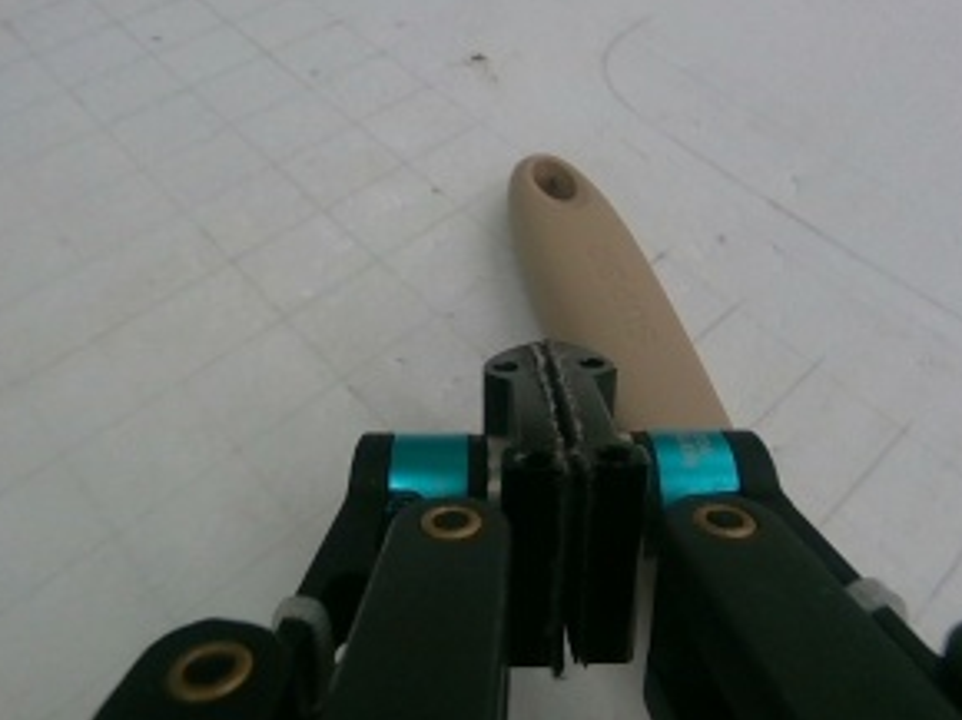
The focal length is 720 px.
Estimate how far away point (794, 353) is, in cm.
14.3
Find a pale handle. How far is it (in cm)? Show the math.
Position in the image: (602, 303)
Opposite edges: (549, 334), (655, 277)
Size in the image = sqrt((655 - 549)^2 + (334 - 277)^2) = 120 px
Real size: about 2.1 cm
Distance = focal length * real size / size in the image = 720 * 2.1 / 120 = 12.6 cm
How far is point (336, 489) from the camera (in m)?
0.125
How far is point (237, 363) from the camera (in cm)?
13.9
